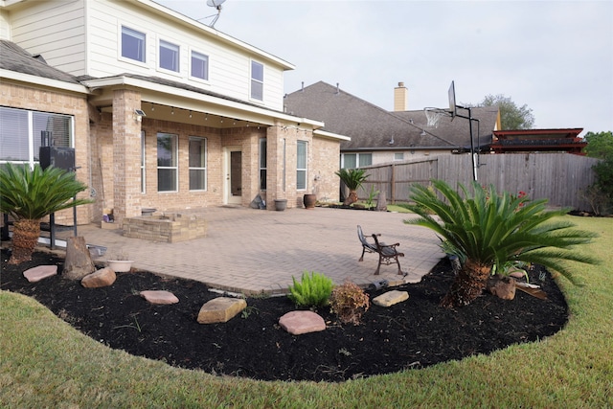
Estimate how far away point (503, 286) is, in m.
4.875
